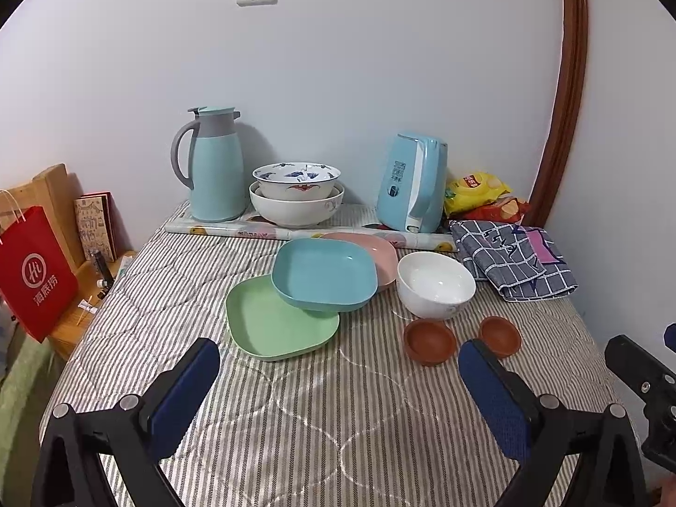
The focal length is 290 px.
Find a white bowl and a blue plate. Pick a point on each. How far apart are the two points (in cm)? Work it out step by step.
White bowl: pixel (433, 285), depth ≈ 44.3 cm
Blue plate: pixel (317, 274), depth ≈ 41.6 cm
Gap in the image plane ≈ 18.5 cm
Depth gap = 44.3 - 41.6 = 2.7 cm
Straight-line distance = √(gap in the image plane² + depth gap²) = √(18.5² + 2.7²) = 18.7 cm
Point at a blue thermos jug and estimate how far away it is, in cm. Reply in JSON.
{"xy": [213, 179], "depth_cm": 52.0}
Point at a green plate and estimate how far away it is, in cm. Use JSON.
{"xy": [270, 329], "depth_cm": 36.5}
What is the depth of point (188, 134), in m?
0.55
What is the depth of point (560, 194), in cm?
61.8
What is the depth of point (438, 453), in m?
0.24
